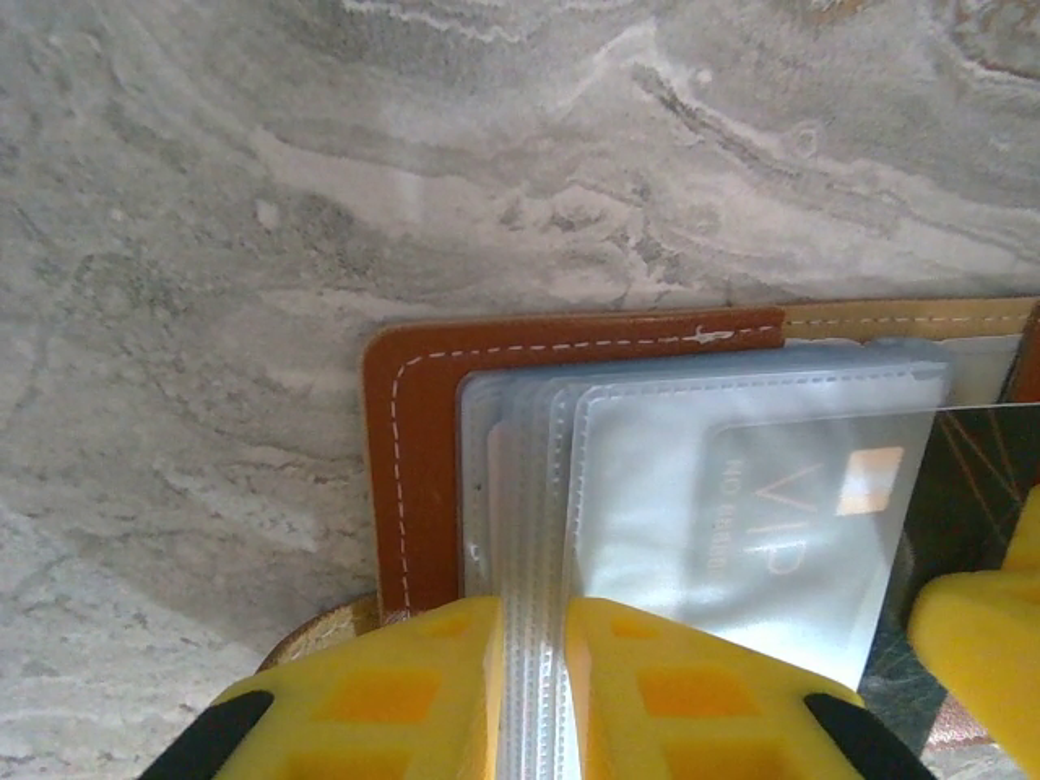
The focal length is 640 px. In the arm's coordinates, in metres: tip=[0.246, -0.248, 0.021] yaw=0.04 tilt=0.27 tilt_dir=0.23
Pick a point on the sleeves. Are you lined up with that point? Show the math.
Sleeves: pixel (650, 441)
Where the gripper would land: (536, 630)
Offset right in the image: about 0.014 m
Offset up in the image: about 0.030 m
Image right, in the arm's axes = (cos(yaw), sin(yaw)) = (cos(0.04), sin(0.04)) = (0.999, 0.040)
Image up, in the arm's axes = (-sin(yaw), cos(yaw)) = (-0.040, 0.999)
Move = offset right * image right + offset up * image up = 0.014 * (0.999, 0.040) + 0.030 * (-0.040, 0.999) = (0.013, 0.031) m
New position = tip + move = (0.246, -0.248) + (0.013, 0.031) = (0.259, -0.217) m
Distance to move = sqrt(0.013^2 + 0.031^2) = 0.034 m
Lined up (within 0.02 m)? 0.034 >= 0.02, so no
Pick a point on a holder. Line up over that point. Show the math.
Holder: pixel (420, 472)
Where the gripper would land: (536, 630)
Offset right in the image: about -0.015 m
Offset up in the image: about 0.026 m
Image right, in the arm's axes = (cos(yaw), sin(yaw)) = (cos(0.04), sin(0.04)) = (0.999, 0.040)
Image up, in the arm's axes = (-sin(yaw), cos(yaw)) = (-0.040, 0.999)
Move = offset right * image right + offset up * image up = -0.015 * (0.999, 0.040) + 0.026 * (-0.040, 0.999) = (-0.016, 0.025) m
New position = tip + move = (0.246, -0.248) + (-0.016, 0.025) = (0.230, -0.223) m
Distance to move = sqrt((-0.016)^2 + 0.025^2) = 0.030 m
Lined up before moving (within 0.02 m)? 0.030 >= 0.02, so no
